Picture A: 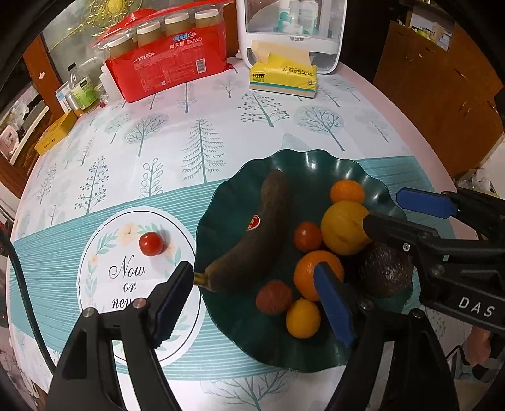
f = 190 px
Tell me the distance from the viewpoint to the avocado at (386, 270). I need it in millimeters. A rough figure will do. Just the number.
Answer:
135
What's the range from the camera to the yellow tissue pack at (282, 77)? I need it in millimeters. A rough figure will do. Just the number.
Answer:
306
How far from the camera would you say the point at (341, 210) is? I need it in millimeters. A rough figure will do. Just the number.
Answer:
161
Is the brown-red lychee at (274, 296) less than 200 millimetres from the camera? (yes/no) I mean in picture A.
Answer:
yes
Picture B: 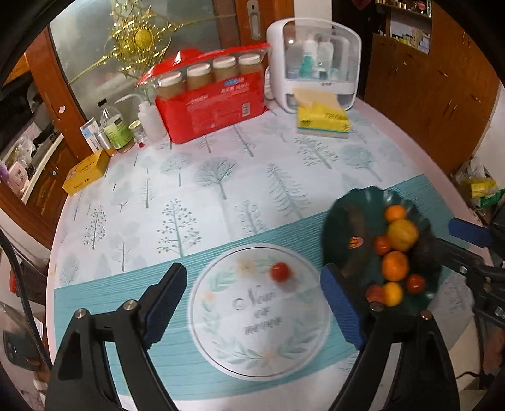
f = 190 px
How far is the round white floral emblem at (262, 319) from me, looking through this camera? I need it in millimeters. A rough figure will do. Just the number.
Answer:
236
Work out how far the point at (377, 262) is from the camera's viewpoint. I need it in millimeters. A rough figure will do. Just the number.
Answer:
249
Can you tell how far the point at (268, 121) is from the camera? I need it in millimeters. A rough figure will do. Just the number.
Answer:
493
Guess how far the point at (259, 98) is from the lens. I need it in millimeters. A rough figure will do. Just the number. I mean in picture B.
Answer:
466
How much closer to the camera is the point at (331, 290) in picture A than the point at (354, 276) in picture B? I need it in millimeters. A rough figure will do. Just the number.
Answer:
130
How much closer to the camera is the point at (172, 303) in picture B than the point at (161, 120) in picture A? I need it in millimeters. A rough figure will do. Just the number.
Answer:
227
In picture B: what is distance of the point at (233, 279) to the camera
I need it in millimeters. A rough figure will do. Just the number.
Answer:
272
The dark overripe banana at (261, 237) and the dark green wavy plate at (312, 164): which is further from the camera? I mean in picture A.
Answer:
dark green wavy plate
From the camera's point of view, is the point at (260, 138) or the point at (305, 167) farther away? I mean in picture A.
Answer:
point at (260, 138)
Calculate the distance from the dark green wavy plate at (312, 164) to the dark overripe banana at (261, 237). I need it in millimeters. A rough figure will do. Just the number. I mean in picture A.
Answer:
121
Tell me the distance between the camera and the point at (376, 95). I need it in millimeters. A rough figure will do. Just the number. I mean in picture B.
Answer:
1474
